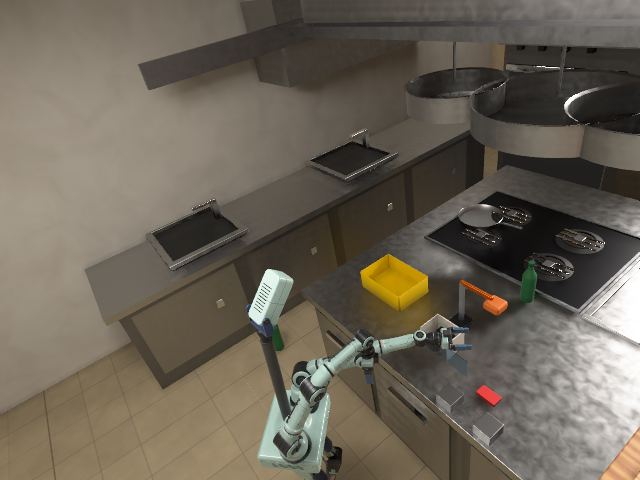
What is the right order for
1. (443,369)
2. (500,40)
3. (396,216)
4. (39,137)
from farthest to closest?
(396,216), (39,137), (443,369), (500,40)

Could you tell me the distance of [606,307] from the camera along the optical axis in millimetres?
2297

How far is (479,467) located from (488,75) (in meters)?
2.46

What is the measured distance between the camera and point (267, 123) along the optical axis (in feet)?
13.36

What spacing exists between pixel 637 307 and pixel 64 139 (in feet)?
13.01

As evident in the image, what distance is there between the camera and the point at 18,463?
3.21 metres

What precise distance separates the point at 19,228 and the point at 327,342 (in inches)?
99.87

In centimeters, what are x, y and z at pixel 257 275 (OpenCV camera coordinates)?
(-55.8, 31.7, 367.4)

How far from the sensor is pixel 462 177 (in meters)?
4.91

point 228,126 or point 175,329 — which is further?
point 228,126

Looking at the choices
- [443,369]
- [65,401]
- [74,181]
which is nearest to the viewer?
[443,369]

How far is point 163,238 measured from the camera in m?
3.75

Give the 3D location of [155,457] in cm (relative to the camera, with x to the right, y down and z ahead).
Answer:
(-121.7, 160.9, 304.3)

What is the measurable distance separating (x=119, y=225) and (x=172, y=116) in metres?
1.06

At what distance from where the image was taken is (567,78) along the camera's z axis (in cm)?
257.2

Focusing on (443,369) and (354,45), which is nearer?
(443,369)

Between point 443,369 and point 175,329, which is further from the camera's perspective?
point 175,329

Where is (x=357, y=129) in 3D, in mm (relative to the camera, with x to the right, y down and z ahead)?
(434, -1279, 4760)

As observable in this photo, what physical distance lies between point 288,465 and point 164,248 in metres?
2.28

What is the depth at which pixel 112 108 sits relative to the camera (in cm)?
324.8

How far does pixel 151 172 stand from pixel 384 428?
2.82 m

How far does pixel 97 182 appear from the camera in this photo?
11.112 feet

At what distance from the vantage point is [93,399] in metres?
3.60
